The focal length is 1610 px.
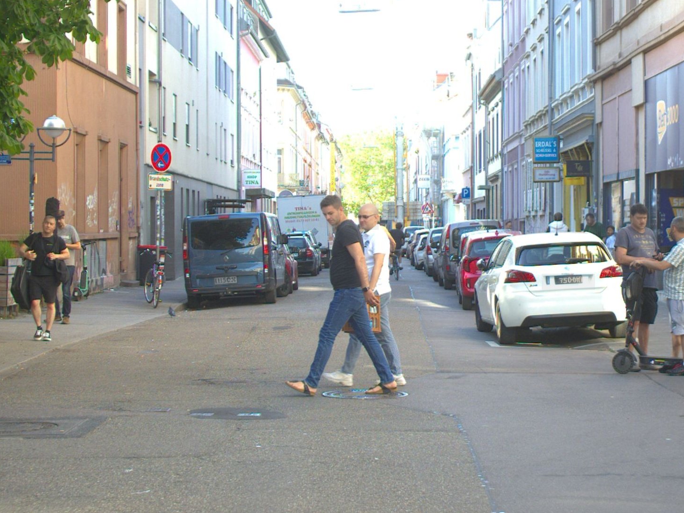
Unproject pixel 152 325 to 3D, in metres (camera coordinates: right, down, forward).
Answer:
(-3.03, 1.09, 25.84)

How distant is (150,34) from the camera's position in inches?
1682

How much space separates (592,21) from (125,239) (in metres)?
14.0

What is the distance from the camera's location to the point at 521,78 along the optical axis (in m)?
68.2

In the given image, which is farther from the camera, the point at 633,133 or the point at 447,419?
the point at 633,133

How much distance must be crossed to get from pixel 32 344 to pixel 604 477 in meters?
11.8

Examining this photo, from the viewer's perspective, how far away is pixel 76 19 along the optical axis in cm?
2013

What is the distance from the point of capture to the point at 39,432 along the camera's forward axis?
1218cm

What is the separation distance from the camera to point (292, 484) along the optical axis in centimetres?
969

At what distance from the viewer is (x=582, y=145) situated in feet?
145

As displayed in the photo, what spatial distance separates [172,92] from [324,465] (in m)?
37.6

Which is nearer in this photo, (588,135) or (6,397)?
(6,397)

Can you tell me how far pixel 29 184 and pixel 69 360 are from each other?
1454 cm

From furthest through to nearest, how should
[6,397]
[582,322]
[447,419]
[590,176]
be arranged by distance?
[590,176]
[582,322]
[6,397]
[447,419]

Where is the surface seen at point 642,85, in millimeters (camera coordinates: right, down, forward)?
(6383, -3612, 34189)

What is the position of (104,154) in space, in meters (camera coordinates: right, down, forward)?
(-5.25, -2.24, 35.87)

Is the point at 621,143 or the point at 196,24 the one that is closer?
the point at 621,143

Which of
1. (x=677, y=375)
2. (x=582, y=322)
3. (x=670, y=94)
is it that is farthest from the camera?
(x=670, y=94)

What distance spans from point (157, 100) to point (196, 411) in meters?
31.6

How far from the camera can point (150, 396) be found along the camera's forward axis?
14829mm

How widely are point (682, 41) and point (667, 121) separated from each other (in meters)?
2.19

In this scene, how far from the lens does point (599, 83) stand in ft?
136

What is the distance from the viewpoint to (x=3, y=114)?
2083cm
